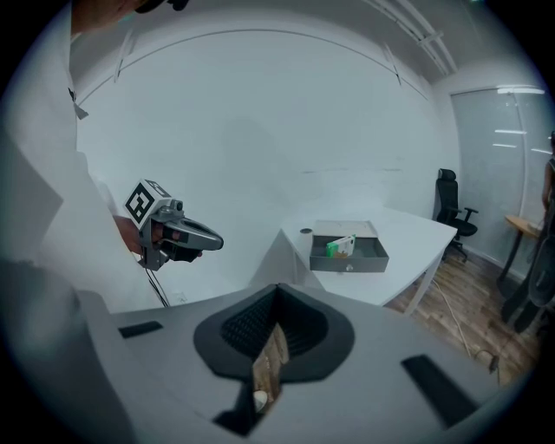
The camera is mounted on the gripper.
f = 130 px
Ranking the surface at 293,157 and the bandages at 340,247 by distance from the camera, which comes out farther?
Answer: the surface at 293,157
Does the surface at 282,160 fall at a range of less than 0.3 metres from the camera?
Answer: no
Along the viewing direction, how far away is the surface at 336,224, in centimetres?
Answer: 49.5 centimetres
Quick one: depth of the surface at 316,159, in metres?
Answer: 0.672 metres
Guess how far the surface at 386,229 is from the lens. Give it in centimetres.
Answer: 51.8 centimetres
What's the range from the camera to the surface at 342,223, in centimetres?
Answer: 49.5 centimetres
